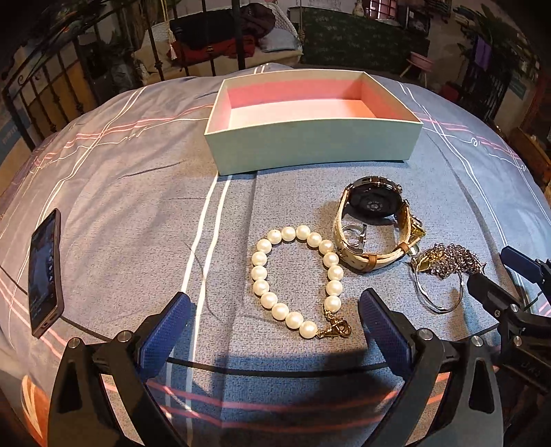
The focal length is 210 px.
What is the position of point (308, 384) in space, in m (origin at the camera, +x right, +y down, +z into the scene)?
(0.017, 0.081, 0.090)

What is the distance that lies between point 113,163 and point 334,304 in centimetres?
30.9

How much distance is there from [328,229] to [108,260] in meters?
0.18

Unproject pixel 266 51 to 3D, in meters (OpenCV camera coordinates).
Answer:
(-0.059, -1.175, 1.005)

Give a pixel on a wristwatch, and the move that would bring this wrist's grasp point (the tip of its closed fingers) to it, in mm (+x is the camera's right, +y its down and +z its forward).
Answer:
(375, 220), offset (78, -44, 21)

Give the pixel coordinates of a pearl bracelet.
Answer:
(296, 279)

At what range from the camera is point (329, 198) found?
0.542ft

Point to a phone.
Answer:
[45,272]

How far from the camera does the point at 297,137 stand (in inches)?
6.36

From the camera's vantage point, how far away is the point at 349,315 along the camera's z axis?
112mm

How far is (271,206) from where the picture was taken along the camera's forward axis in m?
0.16

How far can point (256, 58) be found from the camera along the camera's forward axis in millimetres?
1005

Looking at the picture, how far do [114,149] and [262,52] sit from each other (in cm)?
130.2

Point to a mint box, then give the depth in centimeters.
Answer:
[310, 120], 14.8 centimeters

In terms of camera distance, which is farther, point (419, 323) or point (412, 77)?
point (412, 77)

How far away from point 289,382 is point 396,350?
0.06m

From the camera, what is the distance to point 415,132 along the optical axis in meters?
0.15

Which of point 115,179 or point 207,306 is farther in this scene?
point 115,179

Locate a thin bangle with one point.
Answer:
[439, 292]

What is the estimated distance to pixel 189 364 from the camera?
0.10 metres

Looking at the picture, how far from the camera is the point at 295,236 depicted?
145 millimetres

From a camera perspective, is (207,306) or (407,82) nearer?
(207,306)
